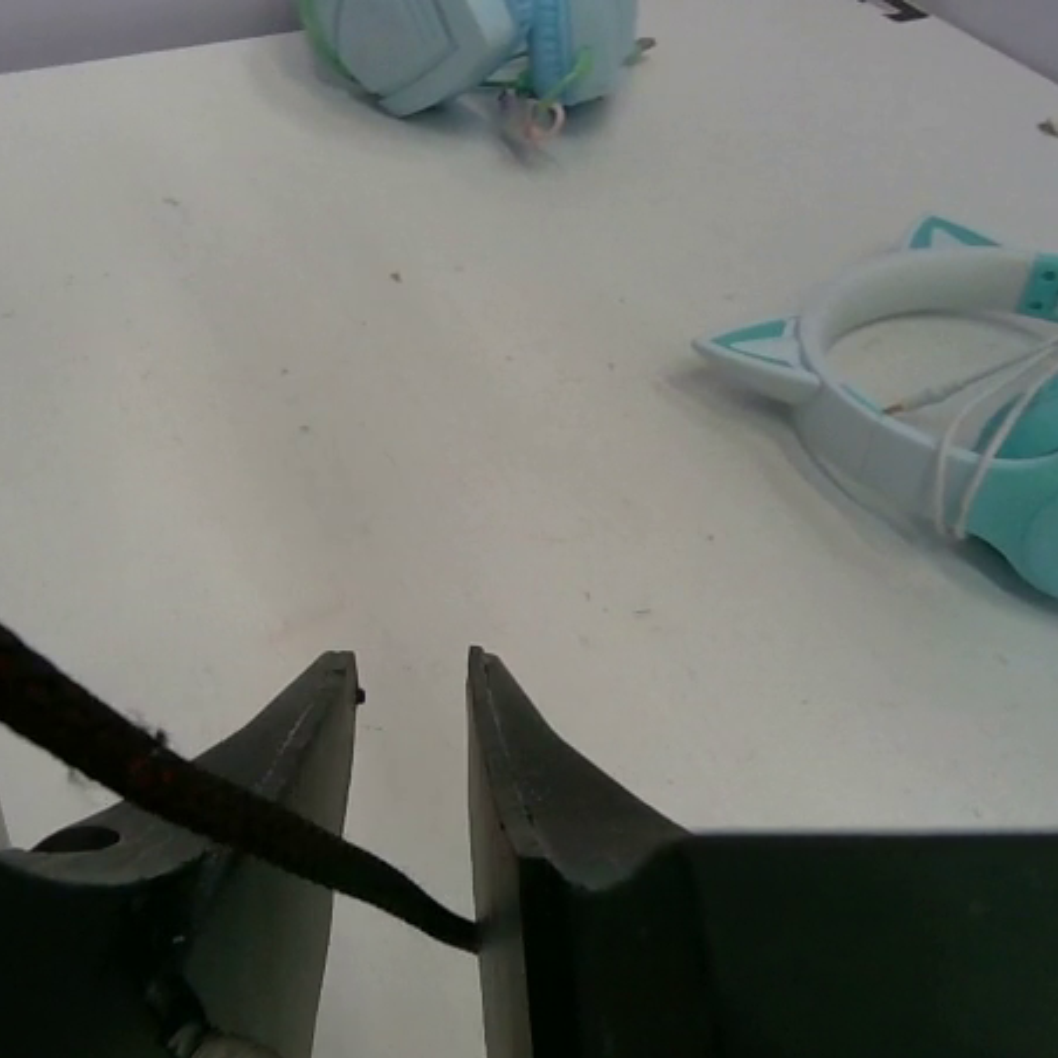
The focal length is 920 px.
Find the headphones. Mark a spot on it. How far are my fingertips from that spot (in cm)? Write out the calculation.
Where the fingertips would meet: at (406, 677), depth ≈ 14.9 cm
Headphones: at (415, 52), depth ≈ 45.0 cm
Forward = object depth - fingertip depth = 45.0 - 14.9 = 30.1 cm
Right of the fingertips ≈ -0.9 cm
Down from the fingertips ≈ -27.5 cm
Total distance = √(forward² + right² + down²) = √(30.1² + (-0.9)² + (-27.5)²) = 40.8 cm
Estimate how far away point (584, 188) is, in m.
0.468
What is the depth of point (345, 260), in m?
0.417
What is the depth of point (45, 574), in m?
0.301
